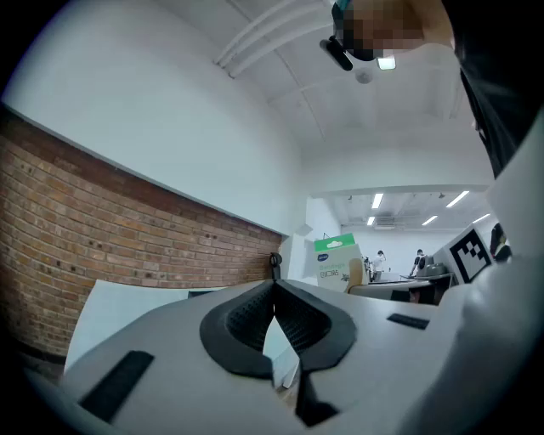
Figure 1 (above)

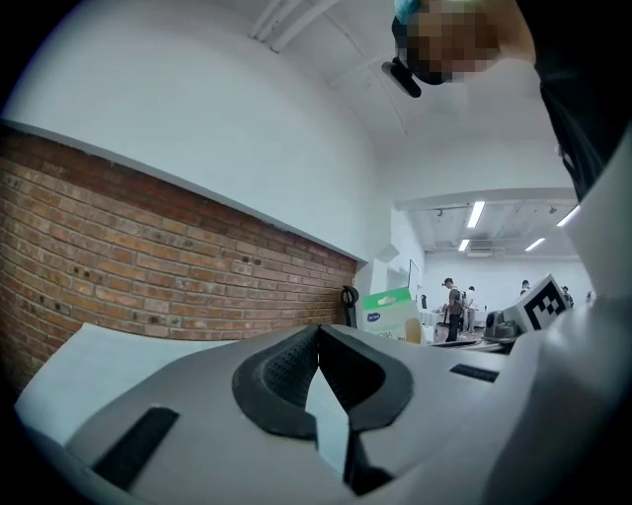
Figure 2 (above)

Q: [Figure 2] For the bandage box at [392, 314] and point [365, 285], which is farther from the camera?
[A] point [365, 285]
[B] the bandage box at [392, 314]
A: A
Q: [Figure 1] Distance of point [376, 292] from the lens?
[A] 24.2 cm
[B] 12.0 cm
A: B
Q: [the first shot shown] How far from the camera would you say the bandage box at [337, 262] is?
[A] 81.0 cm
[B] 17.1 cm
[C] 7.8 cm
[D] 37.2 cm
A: B
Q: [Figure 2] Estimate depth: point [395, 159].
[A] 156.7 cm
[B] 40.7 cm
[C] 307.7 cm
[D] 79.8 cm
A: A
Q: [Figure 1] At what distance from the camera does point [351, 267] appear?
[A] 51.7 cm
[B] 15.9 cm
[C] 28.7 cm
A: B
